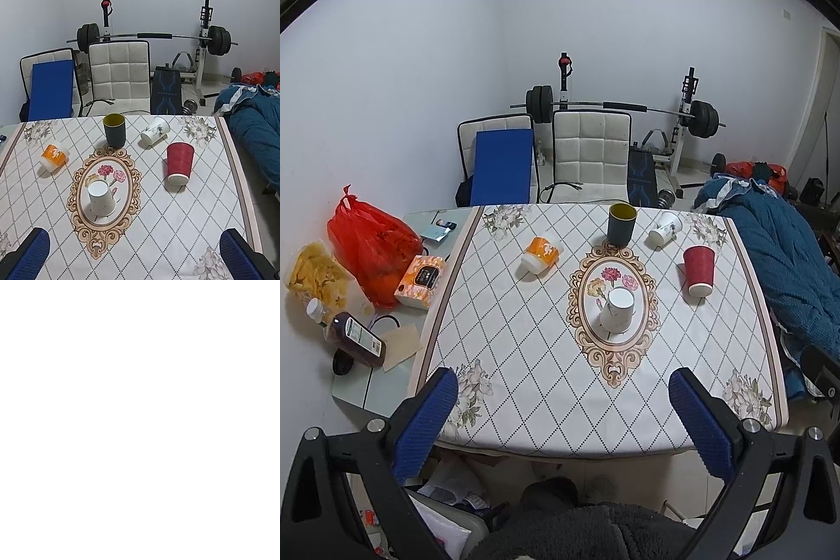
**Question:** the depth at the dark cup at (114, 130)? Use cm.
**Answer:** 64.8 centimeters

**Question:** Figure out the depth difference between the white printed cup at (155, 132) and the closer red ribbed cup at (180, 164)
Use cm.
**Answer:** 11.3 centimeters

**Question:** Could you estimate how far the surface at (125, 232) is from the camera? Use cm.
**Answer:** 49.8 centimeters

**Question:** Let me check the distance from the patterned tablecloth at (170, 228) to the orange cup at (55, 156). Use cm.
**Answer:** 40.1 centimeters

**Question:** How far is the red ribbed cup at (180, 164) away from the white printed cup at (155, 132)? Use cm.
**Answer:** 15.8 centimeters

